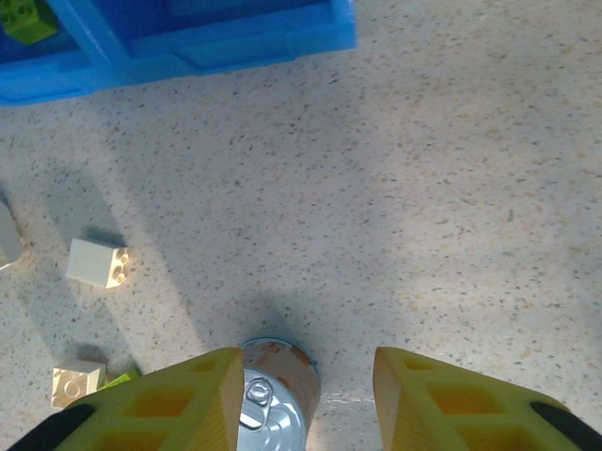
If this photo were printed on thin paper, held up to a light and viewed from the back, on which side would the small white lego seen at (95, 263) be: left or right?
Options: right | left
right
Would a small rightward step of the gripper, as seen by the wrist camera, shrink its side-to-side gap to the small white lego seen at (95, 263)?
Options: yes | no
no
